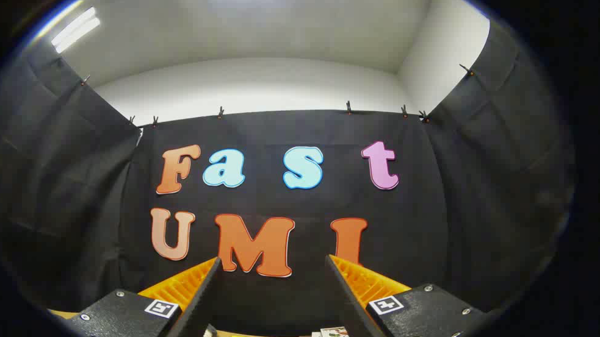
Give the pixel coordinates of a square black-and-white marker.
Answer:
[161,308]

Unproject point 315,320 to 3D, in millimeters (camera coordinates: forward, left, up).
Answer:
(629, -101, -754)

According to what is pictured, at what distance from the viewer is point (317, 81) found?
85.68 inches

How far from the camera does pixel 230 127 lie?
1143mm

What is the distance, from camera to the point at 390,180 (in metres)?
0.94

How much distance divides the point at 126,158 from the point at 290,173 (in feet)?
3.86

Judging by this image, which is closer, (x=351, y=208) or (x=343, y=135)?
(x=351, y=208)

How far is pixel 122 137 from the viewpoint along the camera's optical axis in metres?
1.02

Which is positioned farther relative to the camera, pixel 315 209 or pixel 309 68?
pixel 309 68

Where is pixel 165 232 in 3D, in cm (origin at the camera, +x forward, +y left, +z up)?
(84.2, 70.7, -39.3)

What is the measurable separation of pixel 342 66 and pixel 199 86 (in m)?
1.91

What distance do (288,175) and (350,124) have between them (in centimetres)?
50.0

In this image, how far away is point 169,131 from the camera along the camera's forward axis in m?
1.18

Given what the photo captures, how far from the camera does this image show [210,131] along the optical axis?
113.9 cm

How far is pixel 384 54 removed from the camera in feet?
7.52

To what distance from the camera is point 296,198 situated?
907 millimetres

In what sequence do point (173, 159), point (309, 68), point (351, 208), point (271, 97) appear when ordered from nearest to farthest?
point (351, 208)
point (173, 159)
point (271, 97)
point (309, 68)

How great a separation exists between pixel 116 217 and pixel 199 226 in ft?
2.10
